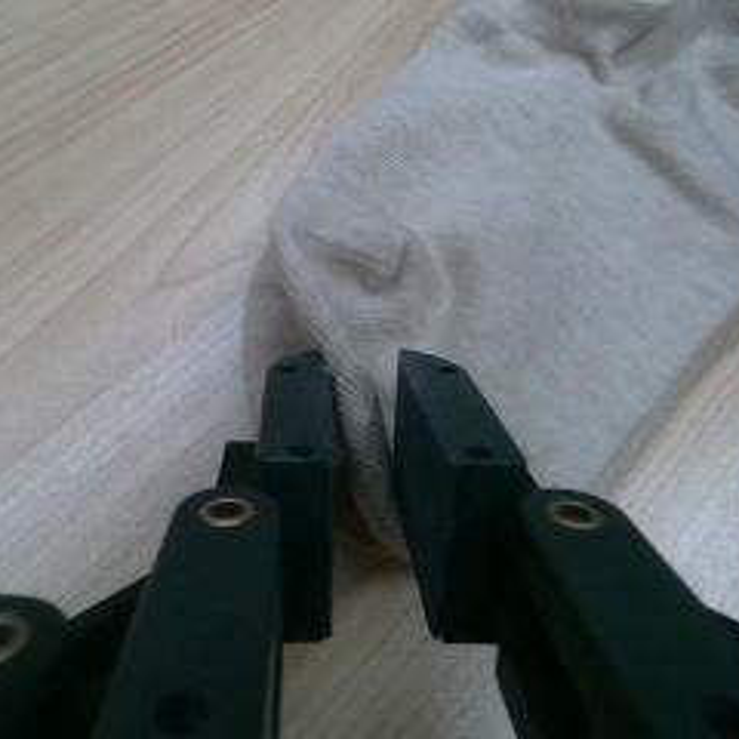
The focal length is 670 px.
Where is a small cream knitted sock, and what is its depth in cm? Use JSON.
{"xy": [537, 220], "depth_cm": 12.3}
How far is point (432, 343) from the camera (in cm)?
10.9
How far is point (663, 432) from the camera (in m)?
0.127
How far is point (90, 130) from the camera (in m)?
0.159
